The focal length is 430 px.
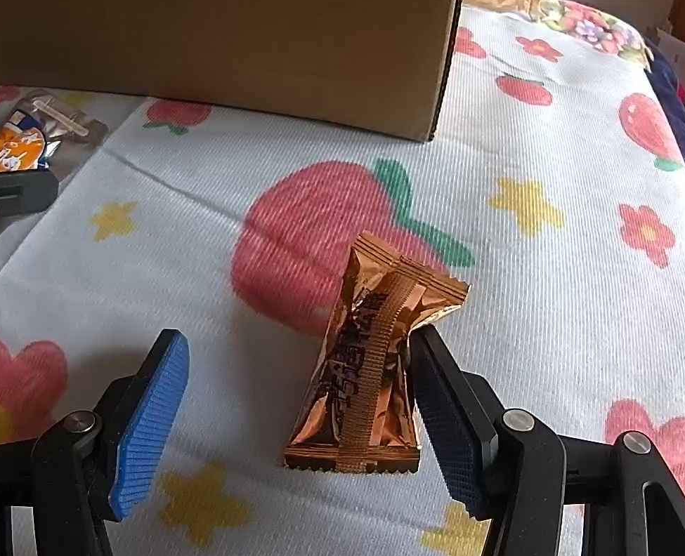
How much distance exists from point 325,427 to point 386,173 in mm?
105

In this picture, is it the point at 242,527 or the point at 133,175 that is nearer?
the point at 242,527

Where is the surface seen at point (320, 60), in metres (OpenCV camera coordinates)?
(-0.008, -0.087, 0.158)

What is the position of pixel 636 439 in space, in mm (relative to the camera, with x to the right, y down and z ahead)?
(62, 36, 71)

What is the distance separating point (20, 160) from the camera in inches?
6.03

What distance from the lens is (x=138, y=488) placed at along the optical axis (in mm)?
70

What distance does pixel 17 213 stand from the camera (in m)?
0.135

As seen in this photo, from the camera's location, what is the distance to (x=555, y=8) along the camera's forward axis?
0.838 meters

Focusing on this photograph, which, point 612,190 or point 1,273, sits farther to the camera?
point 612,190

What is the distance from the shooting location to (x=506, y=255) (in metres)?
0.151

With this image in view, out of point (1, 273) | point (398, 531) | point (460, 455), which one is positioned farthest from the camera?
point (1, 273)

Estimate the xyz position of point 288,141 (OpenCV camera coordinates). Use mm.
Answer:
(-23, -59, 180)

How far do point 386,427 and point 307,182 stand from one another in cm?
10.0

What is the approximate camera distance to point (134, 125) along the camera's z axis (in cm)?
18.4

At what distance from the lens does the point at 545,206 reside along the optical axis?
165 millimetres

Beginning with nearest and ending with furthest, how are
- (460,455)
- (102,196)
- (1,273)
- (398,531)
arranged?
(460,455) → (398,531) → (1,273) → (102,196)

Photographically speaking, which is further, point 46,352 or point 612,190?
point 612,190

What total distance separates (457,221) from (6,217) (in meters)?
0.191

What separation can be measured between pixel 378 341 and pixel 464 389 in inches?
1.11

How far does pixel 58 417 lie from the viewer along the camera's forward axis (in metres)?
0.108

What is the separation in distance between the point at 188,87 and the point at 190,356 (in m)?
0.134

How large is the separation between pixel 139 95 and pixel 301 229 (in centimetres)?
12.8

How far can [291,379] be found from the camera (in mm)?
123
